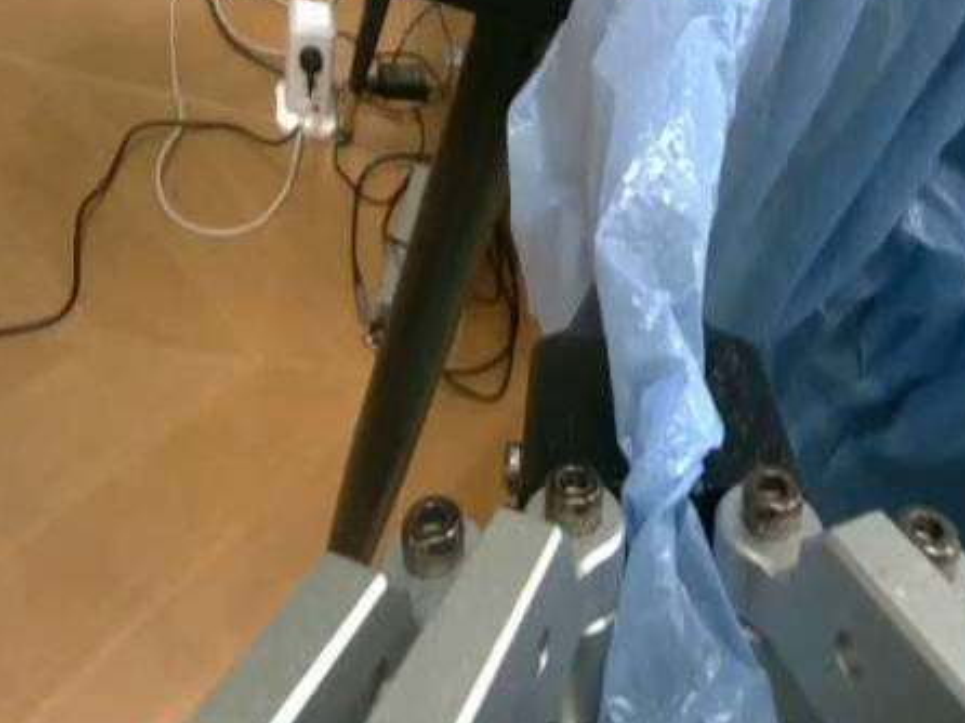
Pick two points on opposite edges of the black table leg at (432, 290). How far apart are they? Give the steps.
True span ≈ 4.2 cm
Endpoints: (400, 281), (464, 300)
Span in the image = √((464 - 400)² + (300 - 281)²) = 67 px
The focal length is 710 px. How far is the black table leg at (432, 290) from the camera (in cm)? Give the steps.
Depth = focal length · true span / span in the image = 710 · 4.2 / 67 = 44.5 cm
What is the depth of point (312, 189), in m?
1.17
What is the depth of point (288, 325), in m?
1.04
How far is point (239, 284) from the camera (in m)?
1.04
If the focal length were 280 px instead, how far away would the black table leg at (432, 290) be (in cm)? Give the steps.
Depth = focal length · true span / span in the image = 280 · 4.2 / 67 = 17.6 cm
